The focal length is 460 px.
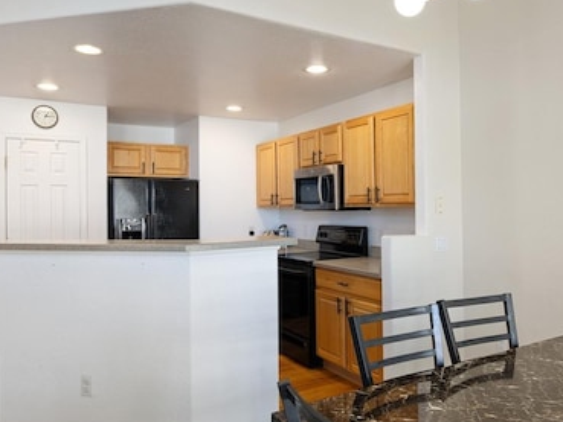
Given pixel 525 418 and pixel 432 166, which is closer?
pixel 525 418

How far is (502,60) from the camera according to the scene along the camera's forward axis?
114 inches

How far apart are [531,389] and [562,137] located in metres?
1.75

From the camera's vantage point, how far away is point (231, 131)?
208 inches

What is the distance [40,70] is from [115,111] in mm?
1414

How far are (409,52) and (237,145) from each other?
2705mm

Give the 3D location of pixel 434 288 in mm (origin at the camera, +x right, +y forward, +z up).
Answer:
(1053, 3094, -533)

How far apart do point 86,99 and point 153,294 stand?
265 centimetres

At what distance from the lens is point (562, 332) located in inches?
102

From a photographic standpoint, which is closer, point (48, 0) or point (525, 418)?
point (525, 418)

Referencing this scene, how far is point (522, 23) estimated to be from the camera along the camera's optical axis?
2752 millimetres

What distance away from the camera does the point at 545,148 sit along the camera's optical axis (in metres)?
2.64

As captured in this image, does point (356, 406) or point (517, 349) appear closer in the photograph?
point (356, 406)

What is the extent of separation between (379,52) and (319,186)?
57.7 inches

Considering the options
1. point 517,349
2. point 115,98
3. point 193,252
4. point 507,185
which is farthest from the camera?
point 115,98

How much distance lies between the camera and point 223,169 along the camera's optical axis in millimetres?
5239

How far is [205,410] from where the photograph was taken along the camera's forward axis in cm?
240

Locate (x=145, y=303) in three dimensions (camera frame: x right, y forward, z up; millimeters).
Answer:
(-678, 2426, -471)

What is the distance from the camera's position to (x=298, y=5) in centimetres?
254

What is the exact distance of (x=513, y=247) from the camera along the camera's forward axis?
9.33 feet

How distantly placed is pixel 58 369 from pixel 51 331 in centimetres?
20

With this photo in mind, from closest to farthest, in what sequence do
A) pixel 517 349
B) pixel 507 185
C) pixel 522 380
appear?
pixel 522 380 → pixel 517 349 → pixel 507 185

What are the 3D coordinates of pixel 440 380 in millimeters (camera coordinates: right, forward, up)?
(523, 1478, -555)
